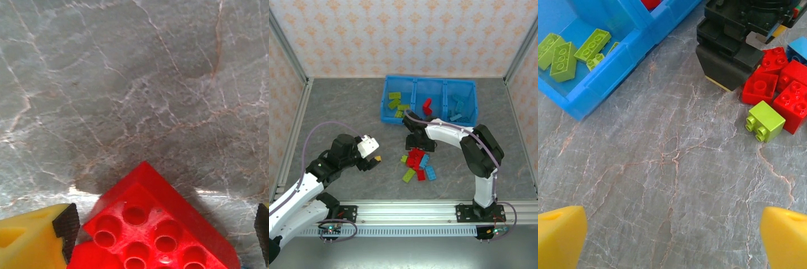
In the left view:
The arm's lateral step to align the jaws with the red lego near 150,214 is 0.6 centimeters left.
